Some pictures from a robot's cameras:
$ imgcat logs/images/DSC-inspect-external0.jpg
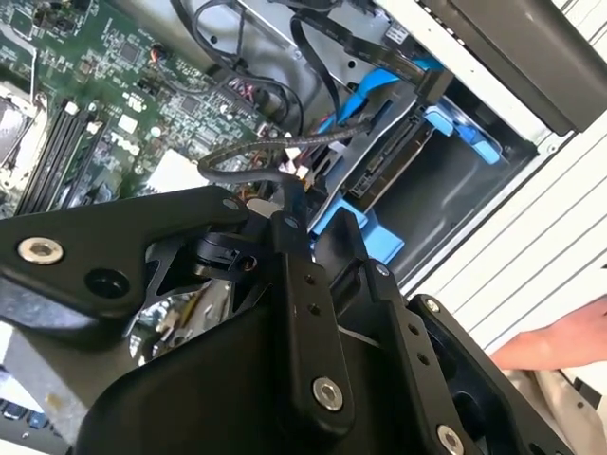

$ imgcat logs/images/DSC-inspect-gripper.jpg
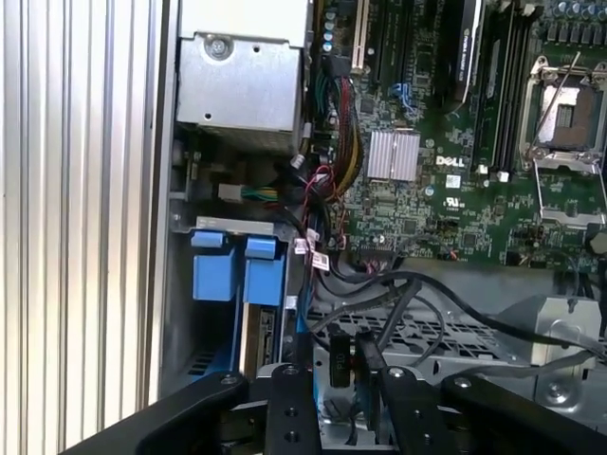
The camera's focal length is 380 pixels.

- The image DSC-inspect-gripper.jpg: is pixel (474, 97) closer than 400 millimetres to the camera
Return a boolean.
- true
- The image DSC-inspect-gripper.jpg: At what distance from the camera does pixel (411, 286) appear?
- about 361 millimetres
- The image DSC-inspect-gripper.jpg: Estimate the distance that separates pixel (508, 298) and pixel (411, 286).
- about 101 millimetres
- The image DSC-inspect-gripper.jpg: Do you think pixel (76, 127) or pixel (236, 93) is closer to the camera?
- pixel (236, 93)
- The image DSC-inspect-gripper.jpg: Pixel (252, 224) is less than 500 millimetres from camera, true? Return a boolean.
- true
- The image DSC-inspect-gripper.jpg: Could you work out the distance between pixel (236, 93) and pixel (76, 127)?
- about 238 millimetres
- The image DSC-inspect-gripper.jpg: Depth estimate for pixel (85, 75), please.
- about 348 millimetres
